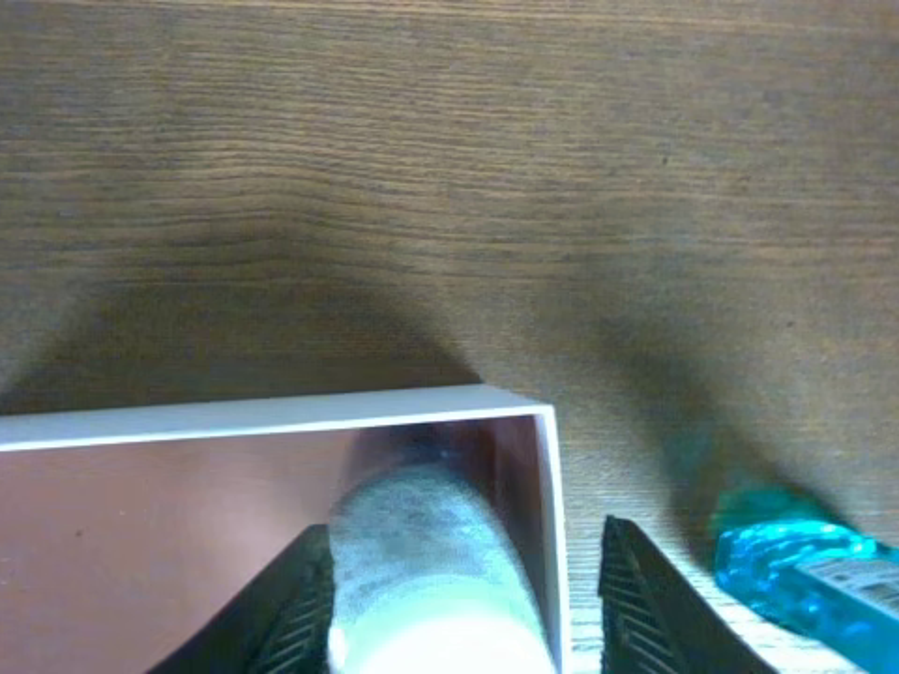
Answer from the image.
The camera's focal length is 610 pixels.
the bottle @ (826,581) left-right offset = 127 millimetres to the right
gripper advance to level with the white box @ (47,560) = 95 millimetres
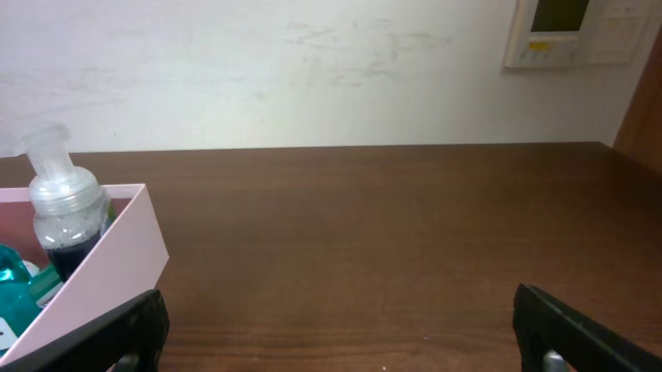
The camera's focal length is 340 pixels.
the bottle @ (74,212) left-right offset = 195 millimetres to the left
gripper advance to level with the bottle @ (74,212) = 150 millimetres
